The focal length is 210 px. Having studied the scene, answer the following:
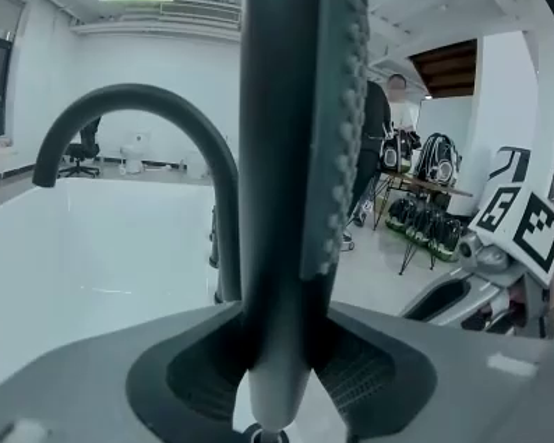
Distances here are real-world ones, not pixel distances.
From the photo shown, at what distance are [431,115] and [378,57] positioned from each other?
1396mm

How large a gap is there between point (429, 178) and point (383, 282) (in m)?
0.885

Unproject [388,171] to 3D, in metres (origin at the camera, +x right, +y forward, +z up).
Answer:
(0.989, 1.697, 0.430)

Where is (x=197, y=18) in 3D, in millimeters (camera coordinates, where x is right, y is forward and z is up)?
(-1271, 2335, 3194)

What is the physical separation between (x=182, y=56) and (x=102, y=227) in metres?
3.854

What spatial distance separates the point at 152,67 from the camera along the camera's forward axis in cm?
283.5

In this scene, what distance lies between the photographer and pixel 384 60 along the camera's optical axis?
9.316ft

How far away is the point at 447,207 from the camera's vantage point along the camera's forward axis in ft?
7.223

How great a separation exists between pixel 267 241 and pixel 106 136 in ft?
15.321

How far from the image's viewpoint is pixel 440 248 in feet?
6.242

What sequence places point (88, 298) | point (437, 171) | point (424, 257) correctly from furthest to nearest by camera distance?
1. point (424, 257)
2. point (437, 171)
3. point (88, 298)

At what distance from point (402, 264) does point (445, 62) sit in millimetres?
3188

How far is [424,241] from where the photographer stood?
2073 millimetres

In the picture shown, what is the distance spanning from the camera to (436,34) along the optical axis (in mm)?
1725

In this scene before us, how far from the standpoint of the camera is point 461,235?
1.768 m

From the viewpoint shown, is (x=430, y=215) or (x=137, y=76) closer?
(x=430, y=215)

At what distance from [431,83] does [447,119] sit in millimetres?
929

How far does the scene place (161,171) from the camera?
11.112 feet

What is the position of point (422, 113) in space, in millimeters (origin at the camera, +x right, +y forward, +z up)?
(2489, 2887, 1775)

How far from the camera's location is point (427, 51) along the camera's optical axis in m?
2.143

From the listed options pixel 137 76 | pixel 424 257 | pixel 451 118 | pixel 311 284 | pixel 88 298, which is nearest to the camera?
pixel 311 284

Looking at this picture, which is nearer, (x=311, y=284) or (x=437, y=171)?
(x=311, y=284)
